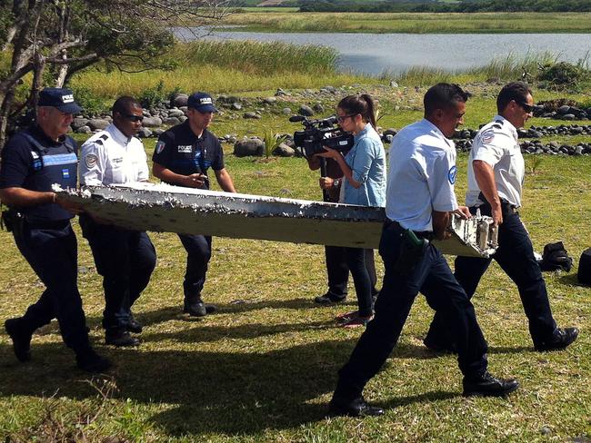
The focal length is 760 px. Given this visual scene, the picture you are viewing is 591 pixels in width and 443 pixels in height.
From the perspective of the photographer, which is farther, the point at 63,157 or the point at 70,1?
the point at 70,1

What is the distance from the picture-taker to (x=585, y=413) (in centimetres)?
434

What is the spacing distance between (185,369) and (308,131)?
2017 mm

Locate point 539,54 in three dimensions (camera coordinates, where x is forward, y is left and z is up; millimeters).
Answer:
(37500, -12005, 8249)

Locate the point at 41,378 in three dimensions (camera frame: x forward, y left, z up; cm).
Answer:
(500, 166, -103)

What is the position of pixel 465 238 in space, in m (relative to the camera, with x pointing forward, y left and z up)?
(4.39, -0.98, -0.10)

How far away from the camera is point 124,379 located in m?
4.95

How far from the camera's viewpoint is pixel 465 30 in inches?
2534

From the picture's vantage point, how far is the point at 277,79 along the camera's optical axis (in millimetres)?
28000

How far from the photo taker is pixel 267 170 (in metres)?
14.2

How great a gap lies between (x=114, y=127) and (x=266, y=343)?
6.29 feet

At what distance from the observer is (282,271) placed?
7.73 metres

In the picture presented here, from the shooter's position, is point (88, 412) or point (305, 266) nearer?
point (88, 412)

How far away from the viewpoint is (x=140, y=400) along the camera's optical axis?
15.1 feet

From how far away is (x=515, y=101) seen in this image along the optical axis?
202 inches

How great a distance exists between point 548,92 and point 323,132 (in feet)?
80.2

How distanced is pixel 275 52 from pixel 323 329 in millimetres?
25687

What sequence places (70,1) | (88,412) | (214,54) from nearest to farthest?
(88,412) → (70,1) → (214,54)

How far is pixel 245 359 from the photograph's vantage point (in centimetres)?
533

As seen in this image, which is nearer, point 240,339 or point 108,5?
point 240,339

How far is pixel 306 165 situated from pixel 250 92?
12.0 m

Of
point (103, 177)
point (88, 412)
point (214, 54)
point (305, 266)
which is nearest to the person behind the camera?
point (88, 412)

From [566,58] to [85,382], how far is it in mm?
40403
